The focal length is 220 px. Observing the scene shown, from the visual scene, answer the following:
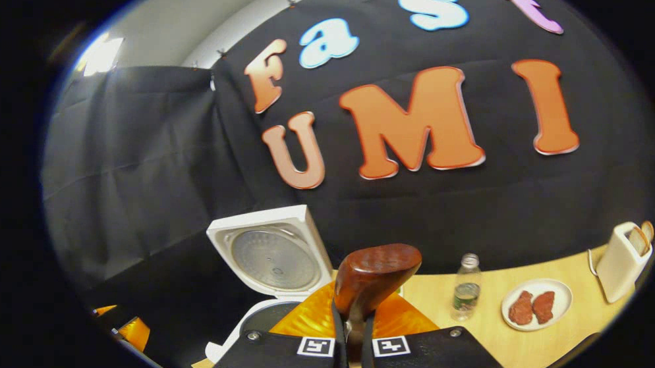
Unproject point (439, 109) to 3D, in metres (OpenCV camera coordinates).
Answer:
(0.282, -0.221, 0.455)

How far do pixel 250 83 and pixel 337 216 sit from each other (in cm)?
74.8

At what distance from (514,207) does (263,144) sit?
0.955 meters

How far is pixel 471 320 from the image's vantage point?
305 mm

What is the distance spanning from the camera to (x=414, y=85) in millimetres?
470

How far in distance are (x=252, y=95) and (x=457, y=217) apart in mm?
937

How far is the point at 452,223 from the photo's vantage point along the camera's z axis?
0.524 meters

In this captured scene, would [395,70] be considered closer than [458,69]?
No

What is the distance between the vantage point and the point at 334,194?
28.95 inches

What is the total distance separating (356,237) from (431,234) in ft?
0.905

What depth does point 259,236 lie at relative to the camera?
353 mm

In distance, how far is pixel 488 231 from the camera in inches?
18.15

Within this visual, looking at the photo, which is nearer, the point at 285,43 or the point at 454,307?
the point at 454,307

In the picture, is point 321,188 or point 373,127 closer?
point 373,127

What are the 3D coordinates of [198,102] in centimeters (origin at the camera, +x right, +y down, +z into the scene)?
(-63.9, -44.4, 80.9)

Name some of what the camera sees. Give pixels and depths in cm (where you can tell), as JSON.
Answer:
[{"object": "toaster", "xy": [623, 262]}, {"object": "small bottle", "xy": [467, 288], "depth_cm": 29.9}, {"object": "wooden spoon", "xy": [375, 277], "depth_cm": 7.1}]

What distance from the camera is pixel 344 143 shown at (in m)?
0.647

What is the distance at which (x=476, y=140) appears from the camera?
427 mm
